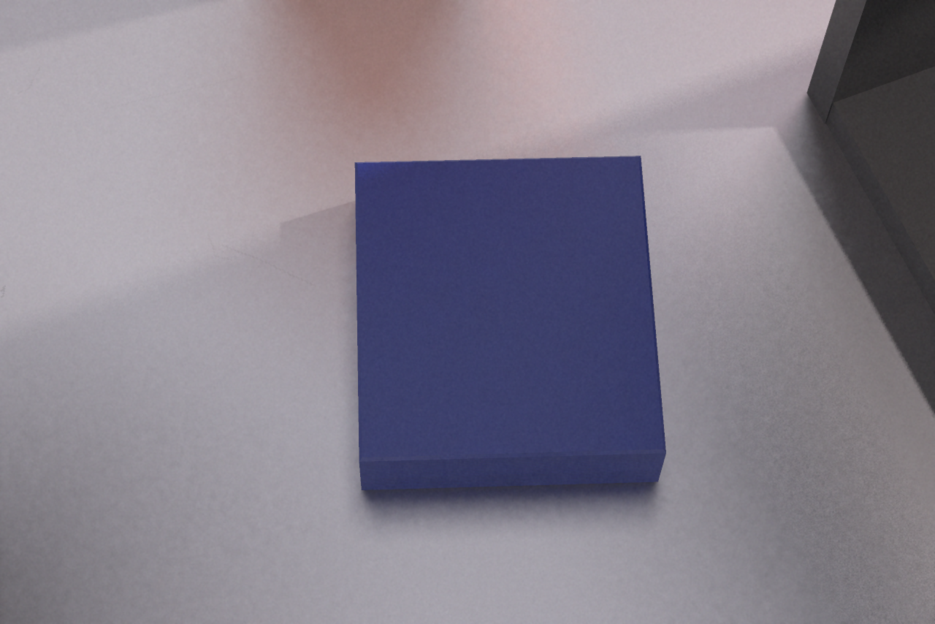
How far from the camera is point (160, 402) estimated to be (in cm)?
54.8

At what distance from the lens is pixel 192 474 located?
1.769 ft

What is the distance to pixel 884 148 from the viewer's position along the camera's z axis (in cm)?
57.3

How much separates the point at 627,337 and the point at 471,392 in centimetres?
4.4

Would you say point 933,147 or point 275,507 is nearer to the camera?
point 275,507

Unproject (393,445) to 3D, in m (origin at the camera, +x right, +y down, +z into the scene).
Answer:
(-0.019, 0.034, 0.520)

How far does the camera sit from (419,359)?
531 mm

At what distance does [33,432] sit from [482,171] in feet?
0.46

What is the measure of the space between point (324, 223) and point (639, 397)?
0.11 meters

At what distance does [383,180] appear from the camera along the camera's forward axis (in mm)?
554

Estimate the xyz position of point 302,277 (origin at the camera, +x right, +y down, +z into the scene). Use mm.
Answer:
(-46, -10, 565)

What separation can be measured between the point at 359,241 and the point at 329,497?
0.07 metres

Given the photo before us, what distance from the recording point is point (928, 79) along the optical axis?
0.58 metres

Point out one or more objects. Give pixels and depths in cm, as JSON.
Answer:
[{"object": "box", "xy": [505, 324], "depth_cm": 53.6}]

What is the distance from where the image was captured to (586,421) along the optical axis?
0.52 metres

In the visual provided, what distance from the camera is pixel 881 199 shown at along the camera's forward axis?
57.1 cm
